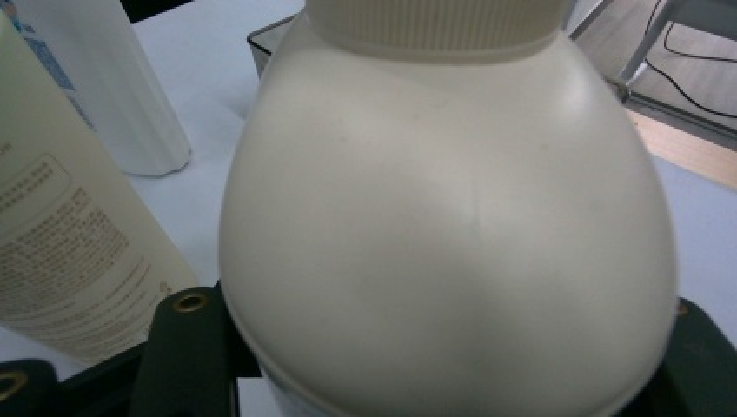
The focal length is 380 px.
[request] Camera-to-spot at <82, 285> range? (in centimetres) Round it. Leave out the unit.
[reply] 16
[request] Is the spot at <289, 261> or the spot at <80, 179> the nearer one?
[reply] spot at <289, 261>
[request] please estimate depth for the spot at <670, 143>
(in centimetres) Round it. Leave out the unit.
[reply] 38
